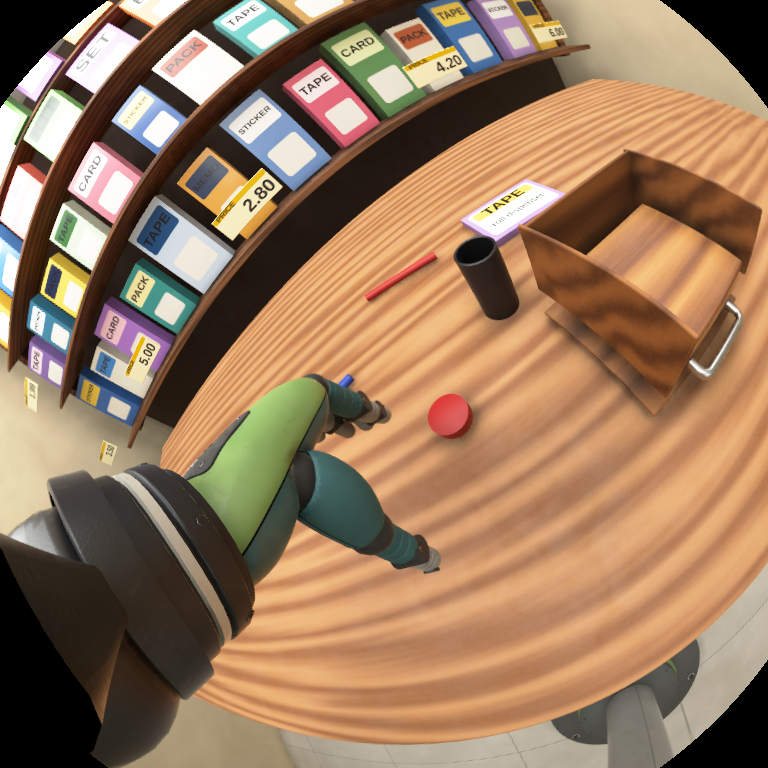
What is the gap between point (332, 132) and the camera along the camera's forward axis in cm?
77.3

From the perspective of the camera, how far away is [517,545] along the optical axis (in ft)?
0.65

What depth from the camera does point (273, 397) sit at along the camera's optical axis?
11.2 cm

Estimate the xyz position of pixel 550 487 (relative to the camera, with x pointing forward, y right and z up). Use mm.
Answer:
(205, 143, -89)

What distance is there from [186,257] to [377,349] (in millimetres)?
1046

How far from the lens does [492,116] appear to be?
1139mm

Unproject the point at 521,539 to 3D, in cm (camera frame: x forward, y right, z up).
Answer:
(19.9, 11.7, -13.3)

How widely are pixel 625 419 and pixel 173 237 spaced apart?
1374 millimetres

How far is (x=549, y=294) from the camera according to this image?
0.23m

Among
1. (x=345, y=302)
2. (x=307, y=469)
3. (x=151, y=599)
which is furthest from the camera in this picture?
(x=345, y=302)

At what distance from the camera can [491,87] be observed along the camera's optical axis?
98.2cm

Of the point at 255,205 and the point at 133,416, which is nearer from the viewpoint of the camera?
the point at 255,205

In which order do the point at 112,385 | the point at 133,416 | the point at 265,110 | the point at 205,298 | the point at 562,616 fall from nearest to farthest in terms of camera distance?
the point at 562,616, the point at 265,110, the point at 205,298, the point at 112,385, the point at 133,416

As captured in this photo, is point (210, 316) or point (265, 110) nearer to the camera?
point (265, 110)

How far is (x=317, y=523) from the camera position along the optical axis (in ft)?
0.30

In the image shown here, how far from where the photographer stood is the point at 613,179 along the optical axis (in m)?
0.16

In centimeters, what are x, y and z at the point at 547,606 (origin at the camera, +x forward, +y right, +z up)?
(15.5, 13.4, -18.2)

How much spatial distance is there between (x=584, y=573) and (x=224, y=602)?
24.6 centimetres

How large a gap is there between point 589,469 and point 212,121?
148.0 centimetres

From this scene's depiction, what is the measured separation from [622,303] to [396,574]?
1.002 feet

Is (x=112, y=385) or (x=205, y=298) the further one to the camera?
(x=112, y=385)

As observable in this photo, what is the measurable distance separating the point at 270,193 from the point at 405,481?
2.697 ft

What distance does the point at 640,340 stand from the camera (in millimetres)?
134
